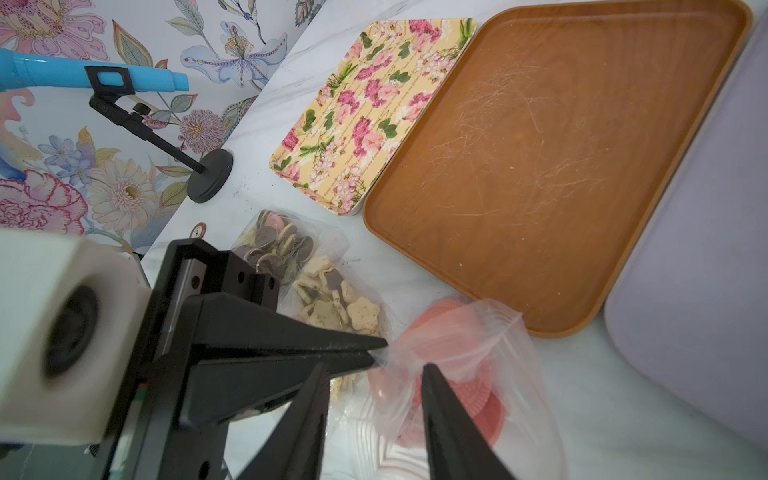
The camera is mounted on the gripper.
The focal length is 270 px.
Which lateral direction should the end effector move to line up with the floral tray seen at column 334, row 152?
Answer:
Left.
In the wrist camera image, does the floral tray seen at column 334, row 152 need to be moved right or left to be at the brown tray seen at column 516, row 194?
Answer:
Right.
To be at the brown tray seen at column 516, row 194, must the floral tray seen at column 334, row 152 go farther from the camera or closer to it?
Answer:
Closer.
